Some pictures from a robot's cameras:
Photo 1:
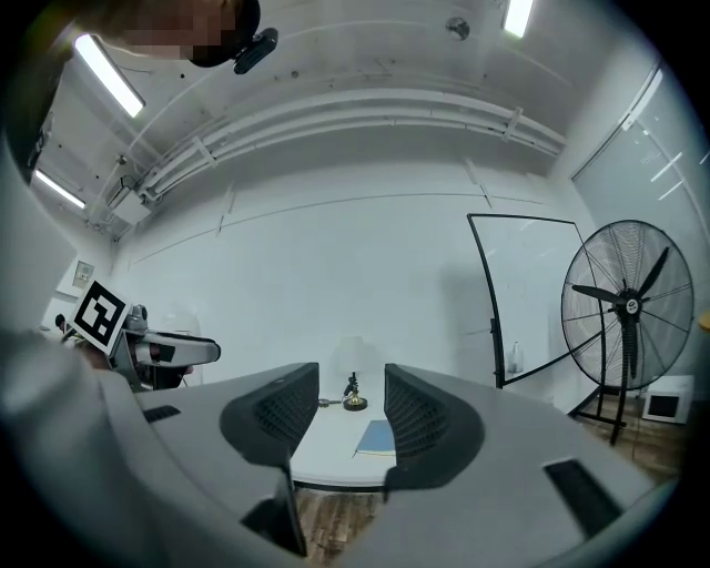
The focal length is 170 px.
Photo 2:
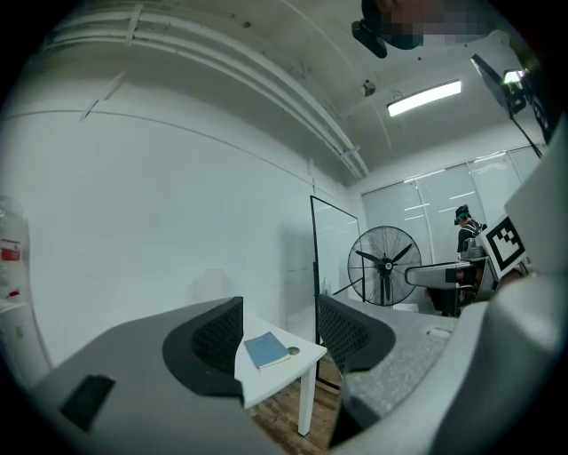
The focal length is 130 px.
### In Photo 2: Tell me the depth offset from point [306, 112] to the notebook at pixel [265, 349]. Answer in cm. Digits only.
-80.6

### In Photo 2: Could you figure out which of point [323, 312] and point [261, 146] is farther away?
point [261, 146]

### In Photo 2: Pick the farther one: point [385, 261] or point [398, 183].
point [398, 183]

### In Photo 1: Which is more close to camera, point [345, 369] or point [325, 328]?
point [345, 369]

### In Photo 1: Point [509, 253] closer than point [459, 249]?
yes

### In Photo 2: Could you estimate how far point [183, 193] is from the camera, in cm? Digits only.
75.0

